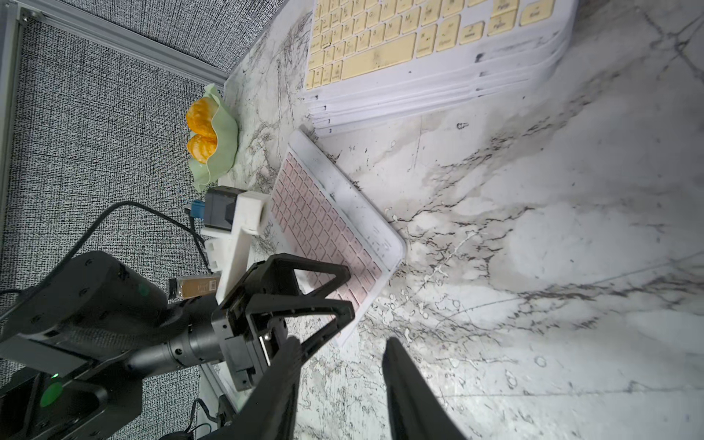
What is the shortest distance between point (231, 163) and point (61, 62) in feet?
1.373

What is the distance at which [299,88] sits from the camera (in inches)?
15.10

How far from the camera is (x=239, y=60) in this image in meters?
0.660

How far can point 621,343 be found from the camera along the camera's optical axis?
0.125 metres

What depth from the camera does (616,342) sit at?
0.412ft

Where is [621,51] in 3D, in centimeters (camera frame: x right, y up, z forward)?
(14.8, 8.0, 13.0)

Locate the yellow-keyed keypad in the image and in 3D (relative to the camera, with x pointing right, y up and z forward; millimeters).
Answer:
(380, 41), at (32, 137, 209)

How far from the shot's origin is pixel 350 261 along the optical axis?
27.7cm

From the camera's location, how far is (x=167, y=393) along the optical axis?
669 millimetres

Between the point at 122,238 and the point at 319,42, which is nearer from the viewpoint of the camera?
the point at 319,42

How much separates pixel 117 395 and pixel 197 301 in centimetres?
8.0

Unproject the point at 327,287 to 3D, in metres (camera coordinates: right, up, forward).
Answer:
(-0.016, -0.072, 0.259)

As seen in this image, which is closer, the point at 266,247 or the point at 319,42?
the point at 319,42

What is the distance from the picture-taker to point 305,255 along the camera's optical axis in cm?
34.5

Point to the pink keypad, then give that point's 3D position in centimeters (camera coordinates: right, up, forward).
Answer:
(327, 224), at (-2.0, -1.3, 31.2)

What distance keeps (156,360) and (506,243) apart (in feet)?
0.925

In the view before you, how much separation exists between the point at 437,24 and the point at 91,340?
12.20 inches

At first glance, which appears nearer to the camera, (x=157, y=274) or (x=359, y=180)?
(x=359, y=180)

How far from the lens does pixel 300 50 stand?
1.275 feet
